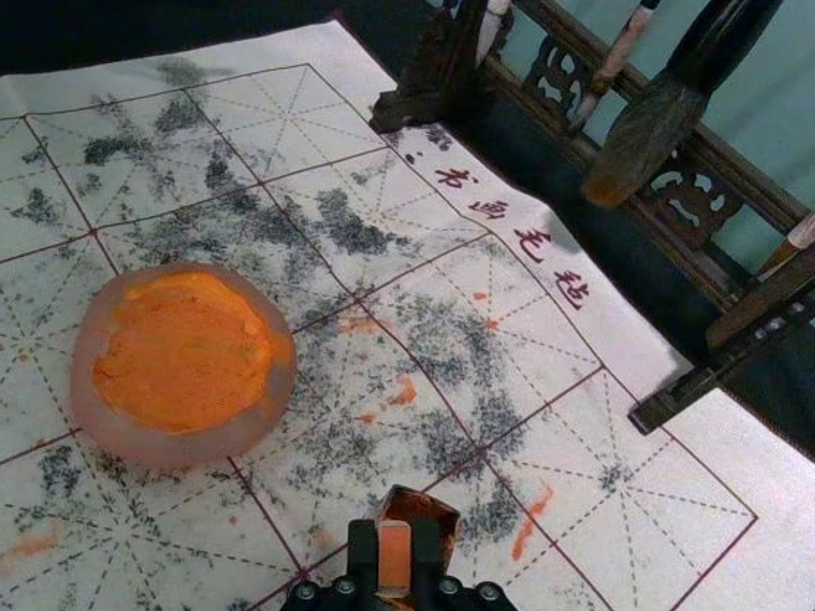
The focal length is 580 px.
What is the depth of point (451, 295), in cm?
31.0
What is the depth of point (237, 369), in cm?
24.8
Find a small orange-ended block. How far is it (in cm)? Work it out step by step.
Pixel: (392, 530)
Edge pixels: (394, 520), (394, 597)
Span in the image = 597 - 520 = 77 px
True span ≈ 1.9 cm
Distance = focal length * true span / span in the image = 580 * 1.9 / 77 = 14.3 cm
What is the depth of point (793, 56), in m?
0.330
